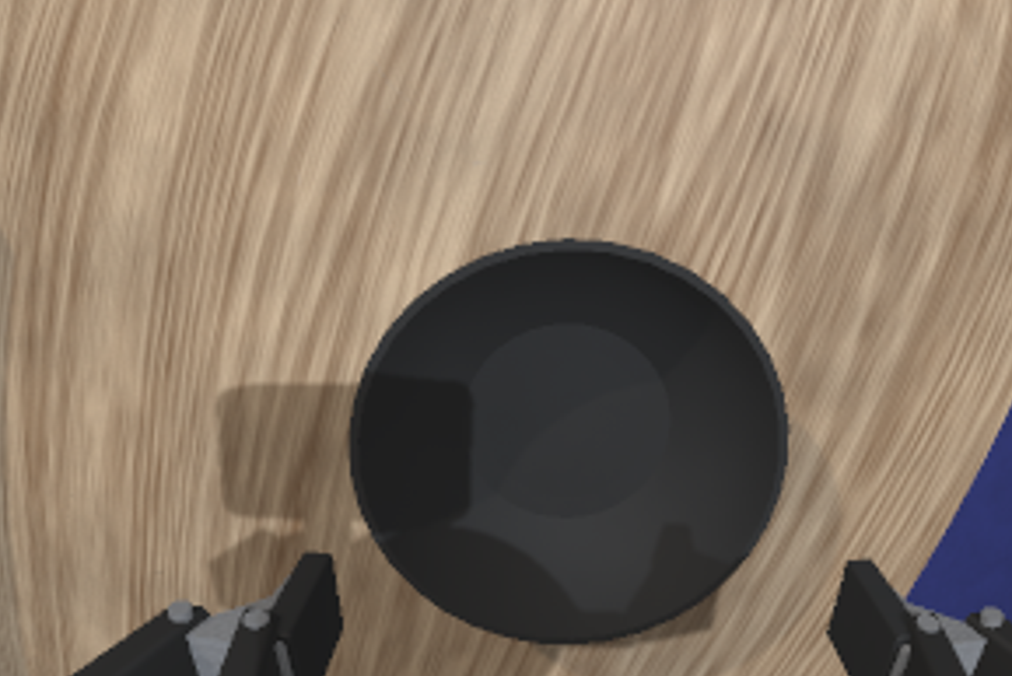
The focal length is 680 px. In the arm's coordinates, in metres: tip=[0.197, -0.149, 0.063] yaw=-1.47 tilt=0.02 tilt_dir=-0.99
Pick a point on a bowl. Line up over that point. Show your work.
Bowl: at (569, 443)
Spot straight below the gripper: (571, 415)
Offset right in the image ≈ -0.001 m
Offset up in the image ≈ -0.010 m
Image right, in the arm's axes = (cos(yaw), sin(yaw)) = (cos(-1.47), sin(-1.47)) = (0.101, -0.995)
Image up, in the arm's axes = (-sin(yaw), cos(yaw)) = (0.995, 0.101)
Move = offset right * image right + offset up * image up = -0.001 * (0.101, -0.995) + (-0.010) * (0.995, 0.101) = (-0.010, 0.000) m
New position = tip + move = (0.197, -0.149) + (-0.010, 0.000) = (0.187, -0.149) m
Length of the move = sqrt((-0.010)^2 + 0.000^2) = 0.010 m
Already lined up (within 0.02 m)? 0.010 < 0.02, so yes
